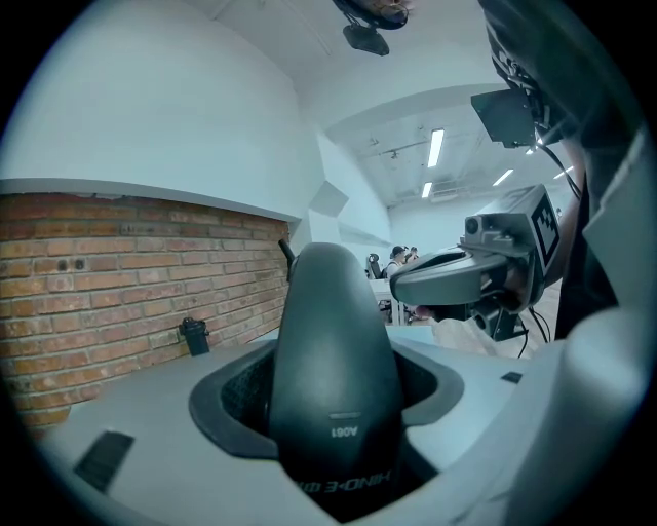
If you measured straight from the spot at pixel (279, 316) to the spot at pixel (442, 284) with a ruler, what would you get? Don't use digits.

ninety-three centimetres

Would the spot at pixel (315, 148) be more than 40 centimetres from the camera in this shot?

yes

Give me the direct distance from the spot at pixel (435, 269) to the spot at pixel (203, 290). Don't use digits.

seventy-five centimetres

From the camera's viewpoint, is the spot at pixel (203, 290) closer in than the spot at pixel (442, 284)?

no

Is it the case that the spot at pixel (435, 269) is closer to the camera than the spot at pixel (279, 316)?

yes

Give me the range from the camera to the spot at pixel (261, 194). Don't use digits.

seventy centimetres

